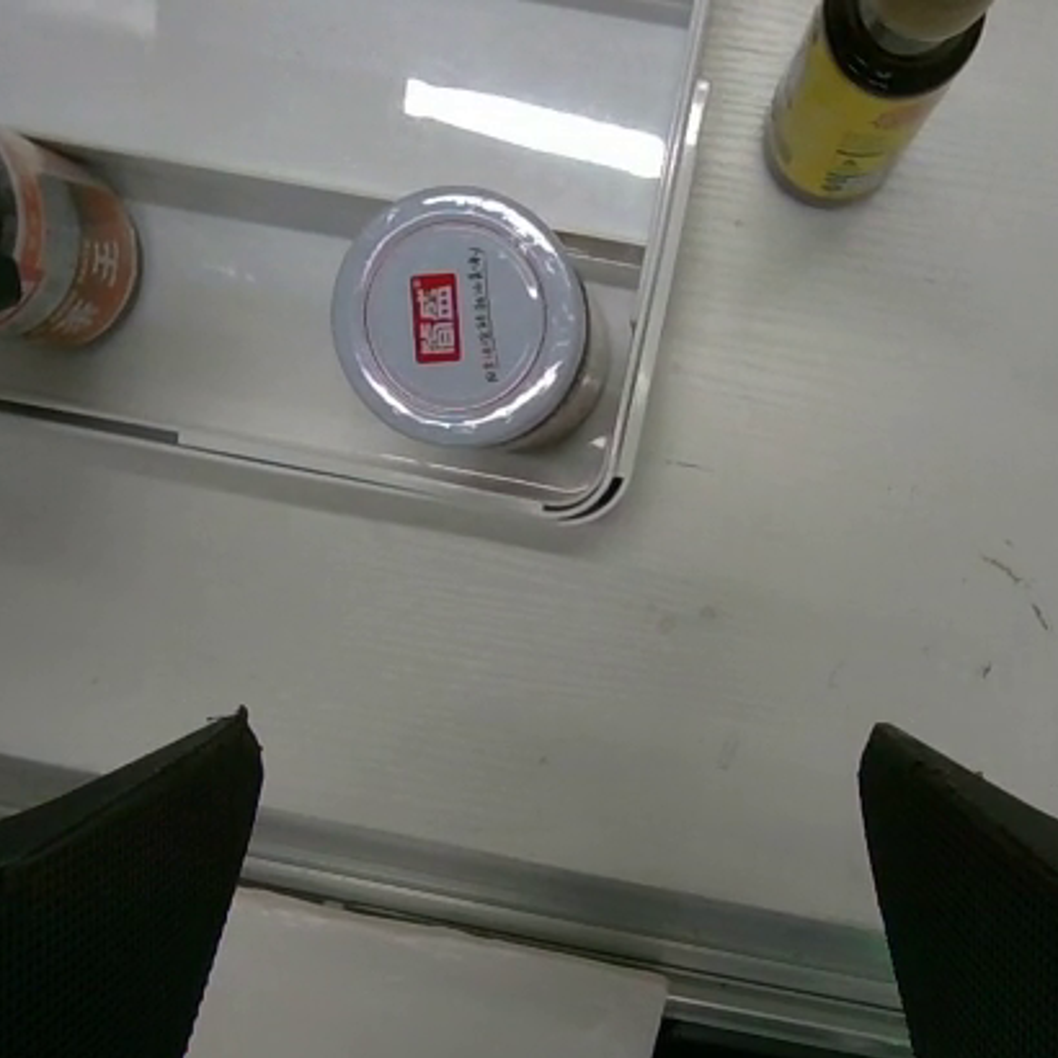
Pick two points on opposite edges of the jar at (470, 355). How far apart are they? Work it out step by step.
Real size ≈ 6.1 cm
Edge pixels: (470, 189), (470, 447)
Apparent size = 447 - 189 = 258 px
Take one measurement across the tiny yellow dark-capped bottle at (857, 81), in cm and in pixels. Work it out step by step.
Real size ≈ 3.5 cm
Edge pixels: (797, 51), (924, 115)
Apparent size = √((924 - 797)² + (115 - 51)²) = 142 px
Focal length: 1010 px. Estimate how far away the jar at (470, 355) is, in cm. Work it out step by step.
Depth = focal length × real size / apparent size = 1010 × 6.1 / 258 = 23.9 cm
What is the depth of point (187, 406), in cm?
35.2
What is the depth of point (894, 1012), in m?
0.39
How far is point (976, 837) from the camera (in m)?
0.10
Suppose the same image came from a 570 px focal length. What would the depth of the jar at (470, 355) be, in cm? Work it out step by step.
Depth = focal length × real size / apparent size = 570 × 6.1 / 258 = 13.5 cm
